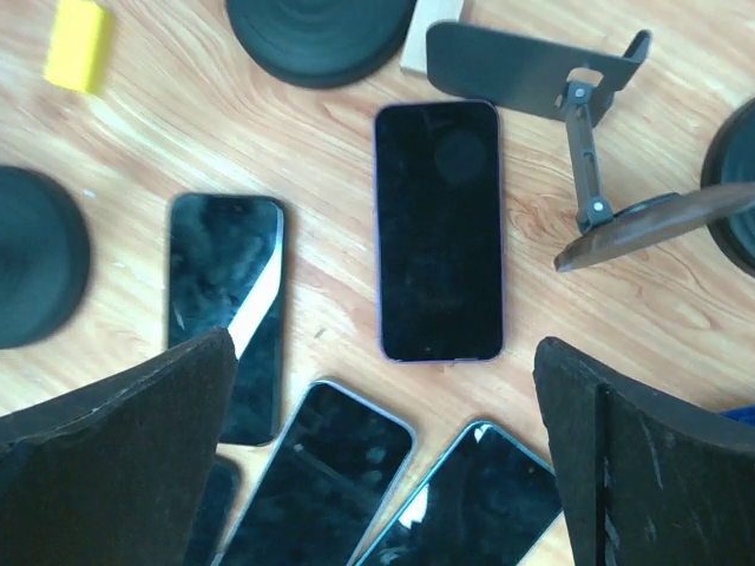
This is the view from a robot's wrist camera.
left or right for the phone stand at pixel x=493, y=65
right
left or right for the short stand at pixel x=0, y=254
left
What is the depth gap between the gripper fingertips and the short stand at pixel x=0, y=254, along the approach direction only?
~11.7 cm
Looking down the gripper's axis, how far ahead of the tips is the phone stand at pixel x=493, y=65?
~15.6 cm
